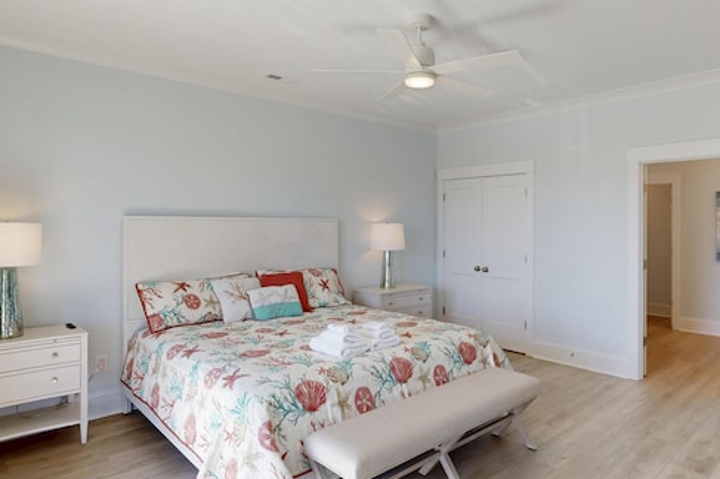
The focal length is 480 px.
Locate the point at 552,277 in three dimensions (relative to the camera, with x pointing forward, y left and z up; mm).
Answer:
(4746, -1980, -385)

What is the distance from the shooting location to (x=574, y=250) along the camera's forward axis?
455cm

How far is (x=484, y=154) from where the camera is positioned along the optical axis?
210 inches

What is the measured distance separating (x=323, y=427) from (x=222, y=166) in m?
2.65

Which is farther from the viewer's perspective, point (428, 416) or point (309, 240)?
point (309, 240)

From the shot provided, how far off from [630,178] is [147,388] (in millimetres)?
4187

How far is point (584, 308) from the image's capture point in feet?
14.7

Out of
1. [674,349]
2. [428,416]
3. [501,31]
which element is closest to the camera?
[428,416]

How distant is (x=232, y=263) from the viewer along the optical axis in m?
4.20

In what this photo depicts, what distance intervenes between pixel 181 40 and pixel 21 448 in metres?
2.77

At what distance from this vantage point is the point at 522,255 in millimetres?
4999

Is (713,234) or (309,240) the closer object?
(309,240)

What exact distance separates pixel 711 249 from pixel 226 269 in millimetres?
5846

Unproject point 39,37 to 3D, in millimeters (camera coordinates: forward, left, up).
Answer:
(3318, 2108, 1341)

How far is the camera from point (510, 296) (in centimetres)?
513

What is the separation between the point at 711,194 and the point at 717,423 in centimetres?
374

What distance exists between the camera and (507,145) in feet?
16.7

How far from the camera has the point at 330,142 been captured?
490 centimetres

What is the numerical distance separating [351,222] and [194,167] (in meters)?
1.69

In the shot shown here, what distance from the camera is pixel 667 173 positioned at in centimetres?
603

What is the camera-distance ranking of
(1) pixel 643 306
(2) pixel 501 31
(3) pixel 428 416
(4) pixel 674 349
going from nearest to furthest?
1. (3) pixel 428 416
2. (2) pixel 501 31
3. (1) pixel 643 306
4. (4) pixel 674 349

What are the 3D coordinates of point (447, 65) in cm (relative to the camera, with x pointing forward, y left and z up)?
(260, -49, 97)

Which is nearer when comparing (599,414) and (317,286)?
(599,414)
